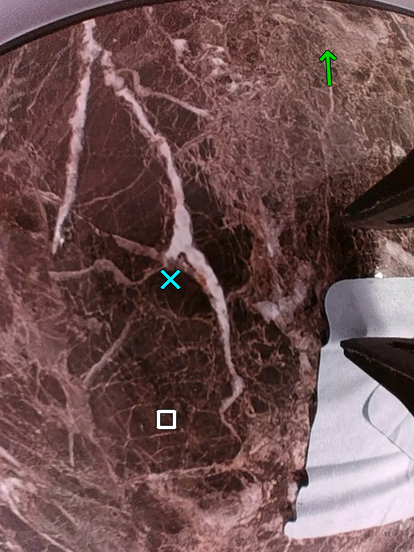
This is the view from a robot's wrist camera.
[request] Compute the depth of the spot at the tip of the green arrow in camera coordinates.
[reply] Approximately 0.102 metres
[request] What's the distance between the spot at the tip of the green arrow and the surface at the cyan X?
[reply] Approximately 0.128 metres
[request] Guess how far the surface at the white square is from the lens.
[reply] Approximately 0.100 metres
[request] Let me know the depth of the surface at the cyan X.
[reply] Approximately 0.100 metres
